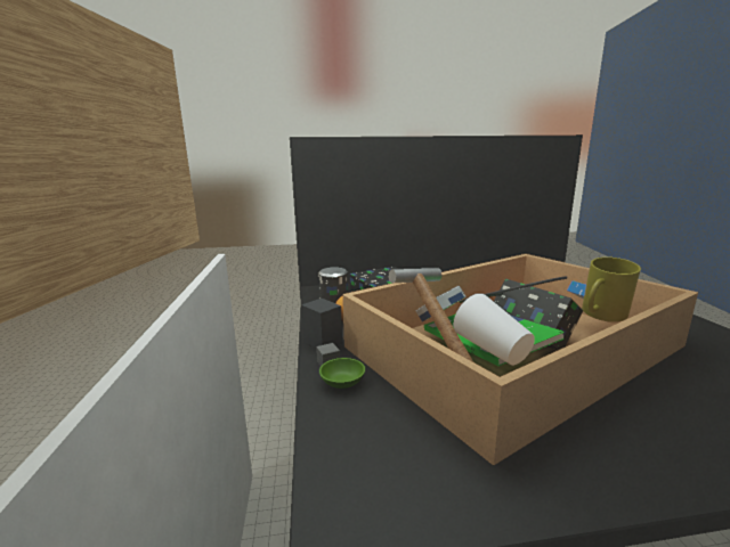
How far is the box at 322,323 from where the picture was taken? Round it. Don't use digits.
Seventy-nine centimetres
How far is the mug at 610,288 from where the picture was taken? Round it. Don't use digits.
Seventy-two centimetres
How far is the hammer at 431,303 from where the picture was taken? Round it. Don't use digits.
Seventy centimetres
How far is the spot at pixel 642,296 from where the picture was taken? Round it. Don't use digits.
Eighty-five centimetres
How far is the spot at pixel 268,319 from where the picture was taken? Round it. Don't use digits.
Two hundred eighty centimetres
How far is the spot at pixel 404,140 from where the picture was taken? Round it. Don't use digits.
One hundred twenty-five centimetres
Estimate how far from the lens the spot at pixel 532,311 is. Round it. Don't use digits.
Seventy-nine centimetres
Give the 3D distance separating the mug at 610,288 and the box at 322,323. Round it. Don't use digits.
Fifty-six centimetres
